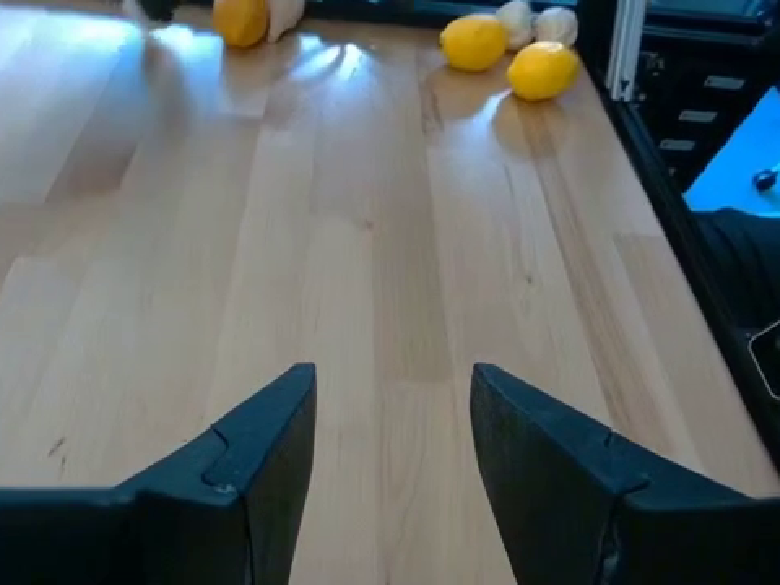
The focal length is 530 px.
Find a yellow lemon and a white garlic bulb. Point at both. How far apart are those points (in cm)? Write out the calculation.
Yellow lemon: at (543, 70), depth ≈ 47.8 cm
White garlic bulb: at (522, 26), depth ≈ 52.3 cm
Offset in the image plane ≈ 6.4 cm
Depth offset = 52.3 - 47.8 = 4.5 cm
Total distance = √(offset in the image plane² + depth offset²) = √(6.4² + 4.5²) = 7.8 cm
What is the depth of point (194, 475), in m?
0.062
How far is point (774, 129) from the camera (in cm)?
215.4
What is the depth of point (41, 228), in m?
0.356
